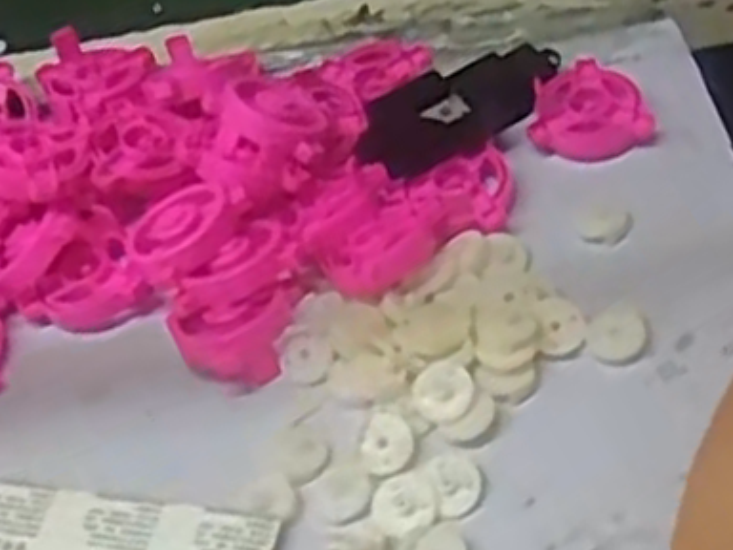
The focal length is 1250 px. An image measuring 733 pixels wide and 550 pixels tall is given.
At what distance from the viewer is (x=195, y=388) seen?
510 mm

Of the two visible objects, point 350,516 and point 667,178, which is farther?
point 667,178

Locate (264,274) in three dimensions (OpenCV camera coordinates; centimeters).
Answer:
(-4.1, -0.1, 50.8)

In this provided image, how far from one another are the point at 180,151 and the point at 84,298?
0.244 feet

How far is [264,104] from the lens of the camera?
0.549m

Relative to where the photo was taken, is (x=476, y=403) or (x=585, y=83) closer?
(x=476, y=403)

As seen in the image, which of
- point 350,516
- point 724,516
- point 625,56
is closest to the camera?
point 724,516

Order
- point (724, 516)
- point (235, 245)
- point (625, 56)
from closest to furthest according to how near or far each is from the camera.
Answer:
point (724, 516)
point (235, 245)
point (625, 56)

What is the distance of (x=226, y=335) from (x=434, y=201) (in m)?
0.107

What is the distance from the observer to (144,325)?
1.781ft

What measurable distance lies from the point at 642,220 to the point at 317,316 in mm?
142

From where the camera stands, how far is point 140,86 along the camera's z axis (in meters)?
0.590

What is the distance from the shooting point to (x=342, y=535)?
1.469ft

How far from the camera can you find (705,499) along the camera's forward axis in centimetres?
30.0

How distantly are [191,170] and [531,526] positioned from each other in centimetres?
21.2

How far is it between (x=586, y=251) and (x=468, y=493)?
0.400 feet

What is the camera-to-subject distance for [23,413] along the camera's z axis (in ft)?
1.714

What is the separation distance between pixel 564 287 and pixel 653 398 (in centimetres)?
6.3

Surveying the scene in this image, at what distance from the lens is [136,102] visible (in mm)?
583

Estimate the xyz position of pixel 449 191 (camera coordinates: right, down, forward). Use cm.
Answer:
(3.7, -3.6, 54.6)

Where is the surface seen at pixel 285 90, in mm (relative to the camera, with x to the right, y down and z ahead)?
(-37, -83, 564)

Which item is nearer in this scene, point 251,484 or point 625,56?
point 251,484

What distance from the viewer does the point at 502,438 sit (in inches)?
18.38
